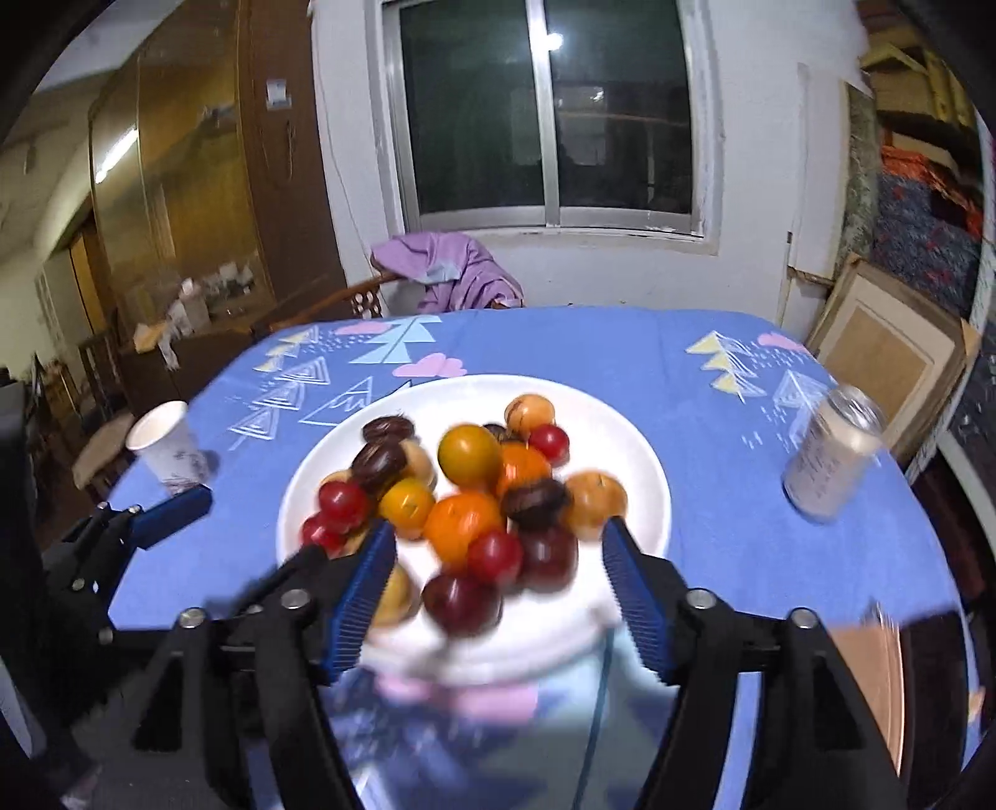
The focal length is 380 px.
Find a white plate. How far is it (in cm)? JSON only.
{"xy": [541, 631], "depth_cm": 18.1}
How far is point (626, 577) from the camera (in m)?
0.096
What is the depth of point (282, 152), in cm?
83.9
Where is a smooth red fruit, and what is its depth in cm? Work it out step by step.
Pixel: (496, 552)
Endpoints: (469, 546), (520, 568)
Size in the image = sqrt((520 - 469)^2 + (568 - 546)^2) = 56 px
Real size ≈ 2.8 cm
Distance = focal length * real size / size in the image = 380 * 2.8 / 56 = 19.0 cm
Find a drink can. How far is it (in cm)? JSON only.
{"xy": [821, 479], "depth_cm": 20.1}
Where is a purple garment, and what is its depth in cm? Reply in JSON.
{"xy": [458, 271], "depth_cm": 98.5}
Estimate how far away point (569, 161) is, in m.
1.093
